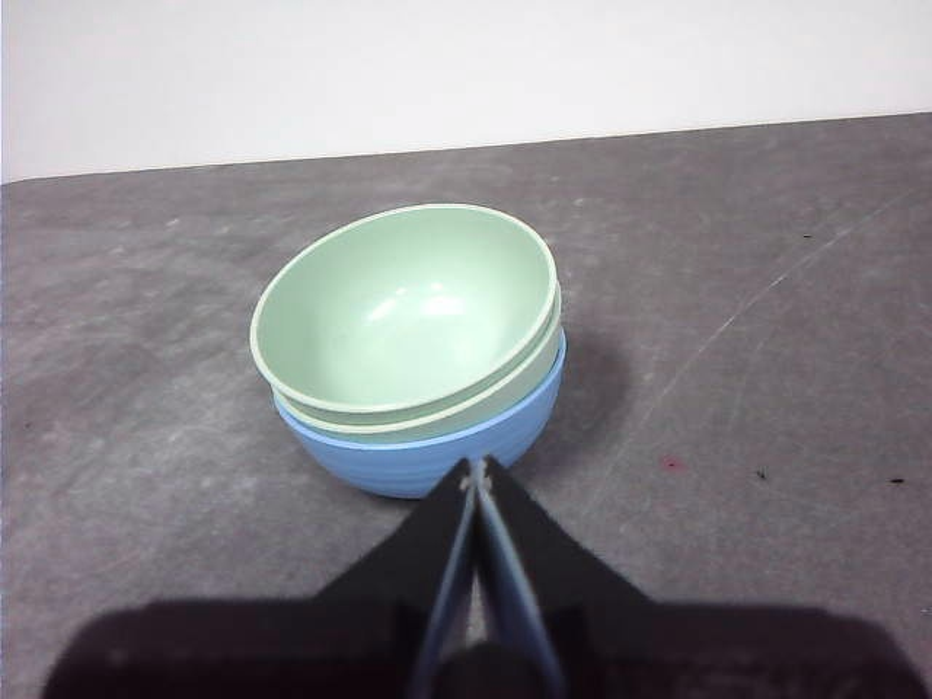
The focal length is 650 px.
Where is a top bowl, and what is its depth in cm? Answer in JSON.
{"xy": [409, 309], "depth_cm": 35.9}
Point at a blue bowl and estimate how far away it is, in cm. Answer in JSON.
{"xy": [405, 469], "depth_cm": 25.9}
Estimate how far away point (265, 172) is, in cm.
78.1
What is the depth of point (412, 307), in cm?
35.8
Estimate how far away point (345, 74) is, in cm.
73.0
